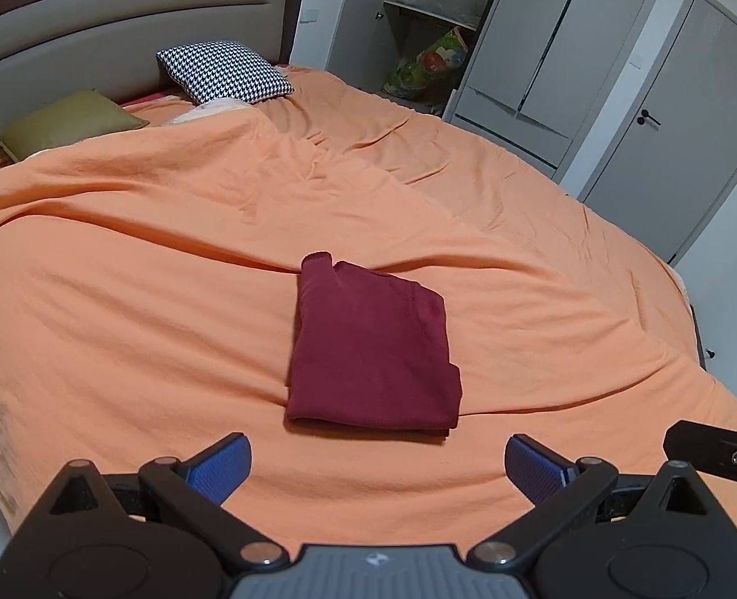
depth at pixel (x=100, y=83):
1012 mm.
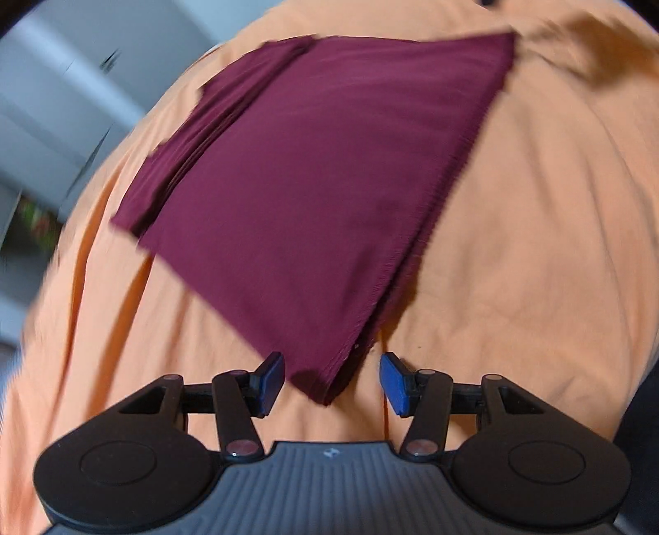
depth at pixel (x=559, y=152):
166 mm.
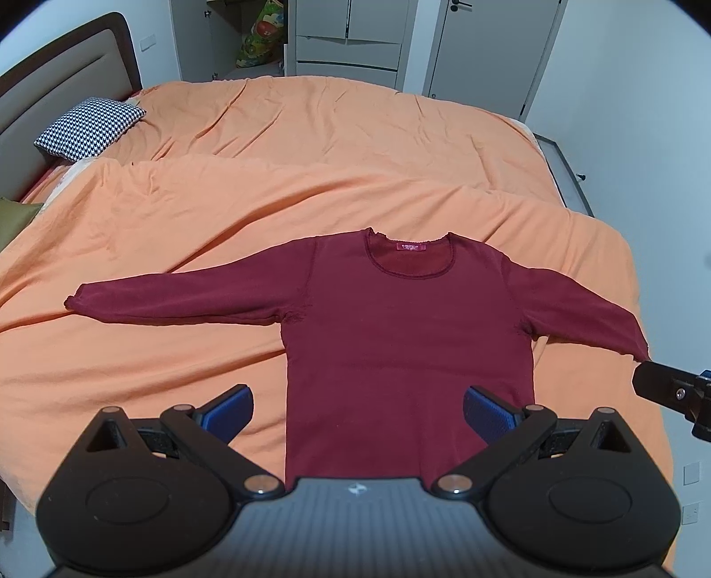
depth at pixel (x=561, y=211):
735 mm.
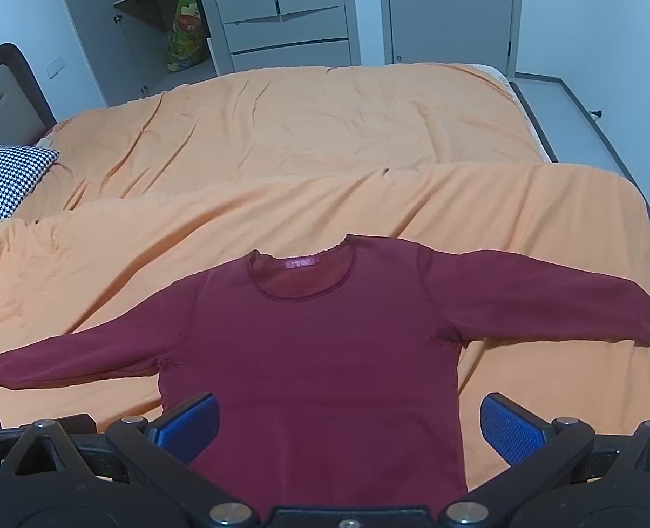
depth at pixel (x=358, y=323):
561 mm.
